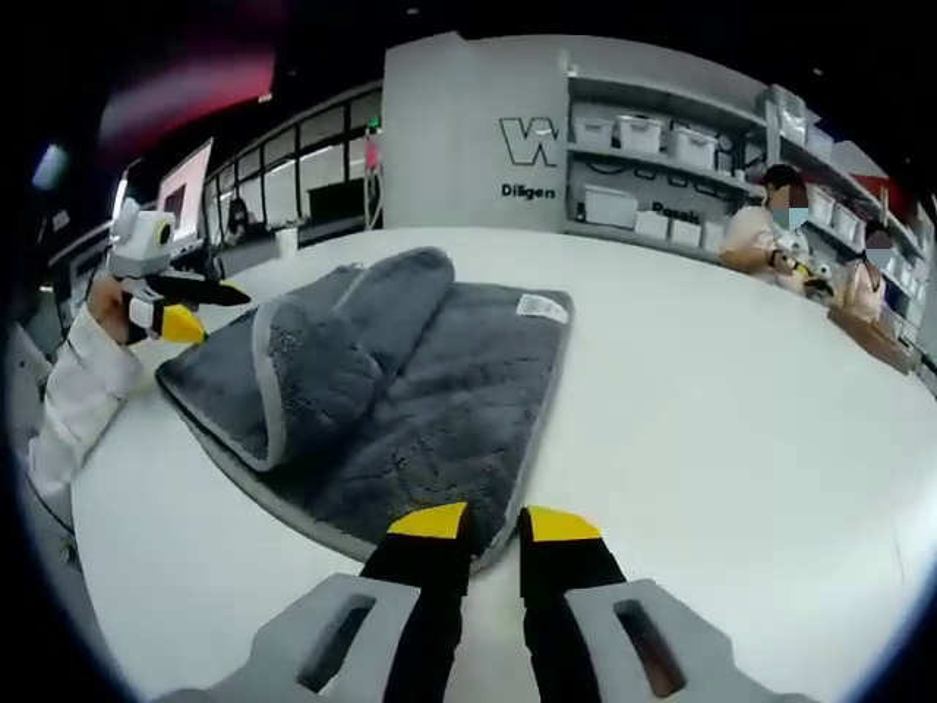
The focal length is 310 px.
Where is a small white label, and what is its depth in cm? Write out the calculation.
Pixel: (535, 306)
Edges: (519, 303), (567, 312)
Size in pixels = √((567 − 519)² + (312 − 303)²) = 49 px
True size ≈ 4.9 cm
Distance from the camera = focal length × true size ÷ size in pixels = 310 × 4.9 ÷ 49 = 31.0 cm
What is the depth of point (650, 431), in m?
0.163
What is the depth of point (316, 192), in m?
3.076
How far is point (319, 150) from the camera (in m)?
2.995
